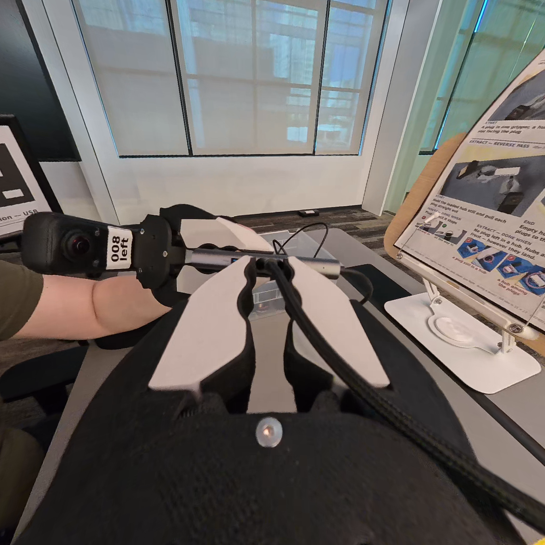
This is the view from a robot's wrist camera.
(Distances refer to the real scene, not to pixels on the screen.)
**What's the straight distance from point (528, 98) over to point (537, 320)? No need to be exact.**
Around 31 cm.

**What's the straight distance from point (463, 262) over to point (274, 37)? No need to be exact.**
Around 306 cm.

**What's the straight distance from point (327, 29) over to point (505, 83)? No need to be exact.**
Around 313 cm.

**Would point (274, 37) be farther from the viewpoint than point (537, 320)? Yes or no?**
Yes.

